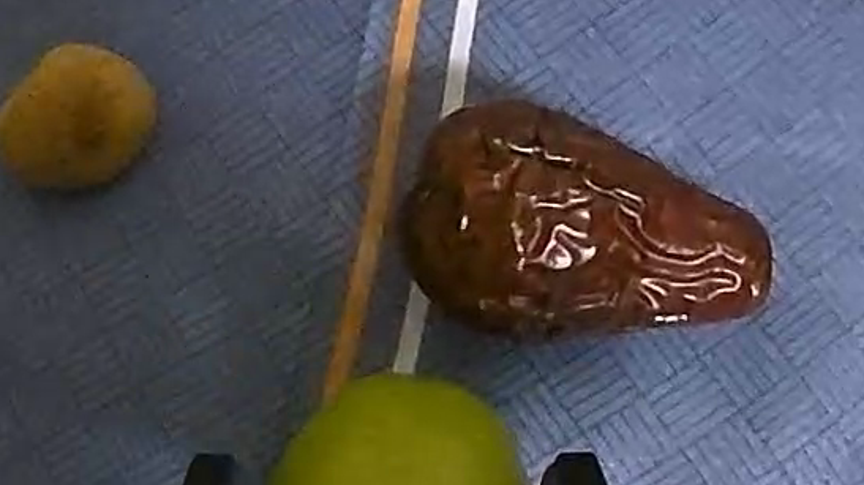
Query: In a 1x2 grid whose cells are indexed by increasing x, which cell contains the brown wrinkled date, column 0 or column 1?
1: column 0
2: column 1
Result: 2: column 1
Query: Suppose the picture is reflected across a vertical line. Would the brown wrinkled date then sit to the left or right of the small yellow-brown fruit @ (75, 141)?
1: left
2: right
Result: 1: left
Query: With y growing downward, would a filter keeping objects whose y is smaller than the y of the small yellow-brown fruit @ (75, 141) keep the brown wrinkled date?
1: no
2: yes
Result: 1: no
